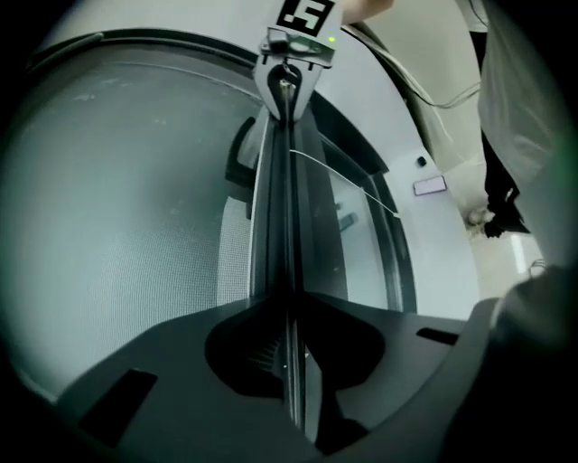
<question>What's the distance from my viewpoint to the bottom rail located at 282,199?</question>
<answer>around 139 millimeters</answer>
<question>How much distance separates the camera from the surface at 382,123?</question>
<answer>around 449 millimeters</answer>
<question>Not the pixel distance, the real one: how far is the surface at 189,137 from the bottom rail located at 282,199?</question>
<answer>around 207 millimeters</answer>
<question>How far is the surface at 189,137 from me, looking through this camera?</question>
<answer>around 173 millimeters</answer>
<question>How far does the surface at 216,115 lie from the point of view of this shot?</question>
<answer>around 218 millimeters</answer>
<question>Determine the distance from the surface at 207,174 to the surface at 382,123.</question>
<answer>around 726 millimeters</answer>
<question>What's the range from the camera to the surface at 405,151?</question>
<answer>around 566 millimeters</answer>
